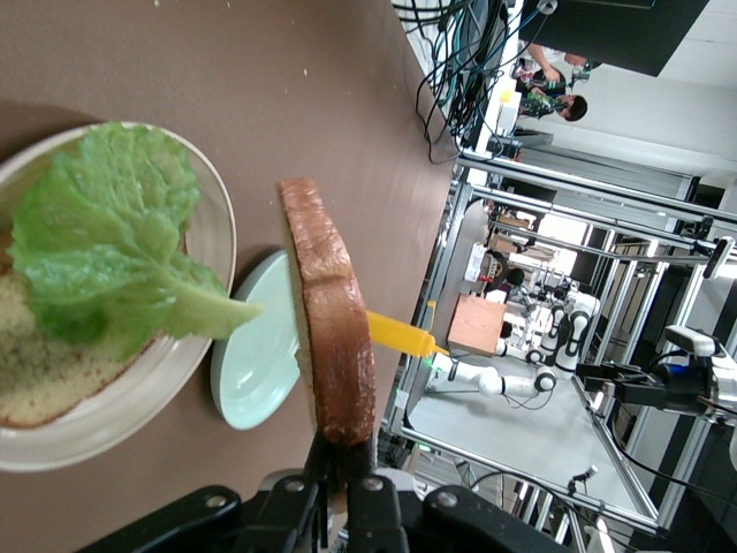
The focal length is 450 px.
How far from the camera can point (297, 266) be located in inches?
5.65

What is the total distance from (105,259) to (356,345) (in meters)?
0.16

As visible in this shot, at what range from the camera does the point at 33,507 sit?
0.28m

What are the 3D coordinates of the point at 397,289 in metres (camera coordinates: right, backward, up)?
(0.064, -1.131, -0.021)

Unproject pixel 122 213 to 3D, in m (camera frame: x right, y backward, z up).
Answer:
(-0.127, -0.226, 0.035)

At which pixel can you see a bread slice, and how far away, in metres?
(45, 369), 0.231 metres

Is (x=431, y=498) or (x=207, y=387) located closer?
(x=431, y=498)

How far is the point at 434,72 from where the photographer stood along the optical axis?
836 millimetres

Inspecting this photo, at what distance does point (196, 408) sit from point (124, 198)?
0.817ft

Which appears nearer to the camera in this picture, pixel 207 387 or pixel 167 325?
pixel 167 325

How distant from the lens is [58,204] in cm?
19.6

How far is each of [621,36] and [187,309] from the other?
977 mm

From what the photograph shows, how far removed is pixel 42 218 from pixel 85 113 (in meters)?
0.07

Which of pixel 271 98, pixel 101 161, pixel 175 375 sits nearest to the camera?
pixel 101 161

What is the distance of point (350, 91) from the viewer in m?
0.53

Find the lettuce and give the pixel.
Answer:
[103,242]

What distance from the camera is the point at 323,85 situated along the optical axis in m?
0.46

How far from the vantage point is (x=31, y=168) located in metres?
0.20

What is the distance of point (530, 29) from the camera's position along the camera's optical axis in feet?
2.93
